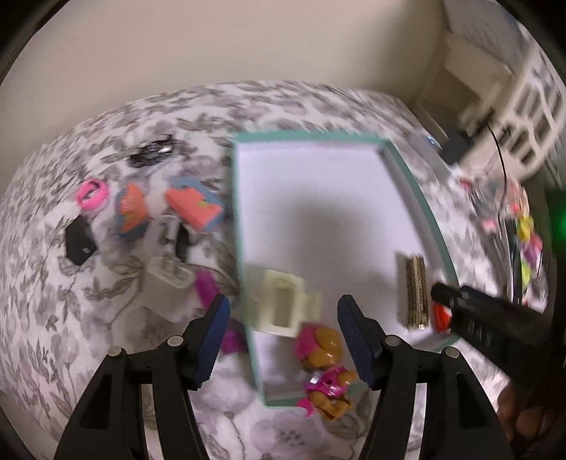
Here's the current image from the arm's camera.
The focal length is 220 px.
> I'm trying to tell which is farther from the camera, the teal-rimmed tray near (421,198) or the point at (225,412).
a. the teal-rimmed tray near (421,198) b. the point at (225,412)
a
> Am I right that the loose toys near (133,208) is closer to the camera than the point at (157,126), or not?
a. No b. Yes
b
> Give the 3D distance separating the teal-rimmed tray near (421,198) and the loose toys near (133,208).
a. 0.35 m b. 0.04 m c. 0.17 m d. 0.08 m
a
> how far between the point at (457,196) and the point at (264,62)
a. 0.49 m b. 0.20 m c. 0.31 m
a
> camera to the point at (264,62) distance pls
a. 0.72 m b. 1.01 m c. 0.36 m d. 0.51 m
c
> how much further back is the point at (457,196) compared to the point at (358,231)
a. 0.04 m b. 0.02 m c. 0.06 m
c
